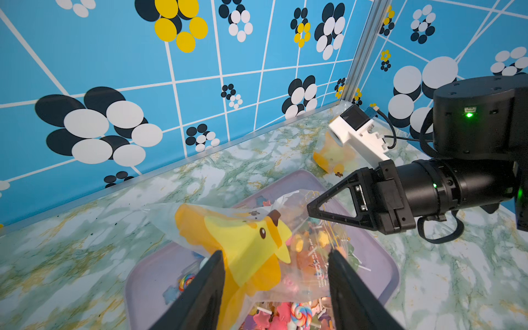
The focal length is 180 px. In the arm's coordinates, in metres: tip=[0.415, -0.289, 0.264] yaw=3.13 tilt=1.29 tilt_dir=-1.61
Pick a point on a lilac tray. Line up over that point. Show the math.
Lilac tray: at (154, 274)
Where the gripper would land: (257, 323)
Gap right in the image ≈ -0.165 m
Gap up in the image ≈ 0.060 m
Image right, in the arm's axes = (cos(yaw), sin(yaw)) = (cos(3.13), sin(3.13)) = (-1.000, 0.012)
Image up, in the arm's axes = (-sin(yaw), cos(yaw)) = (-0.012, -1.000)
Move = gap right × image right + gap up × image up = -0.165 × (-1.000, 0.012) + 0.060 × (-0.012, -1.000) = (0.164, -0.062) m
Goal = tip + move = (0.415, -0.289) + (0.164, -0.062) = (0.579, -0.351) m
Distance to move = √(0.164² + (-0.062)²) = 0.175 m
Lined up before the move (within 0.02 m)? 0.175 ≥ 0.02, so no
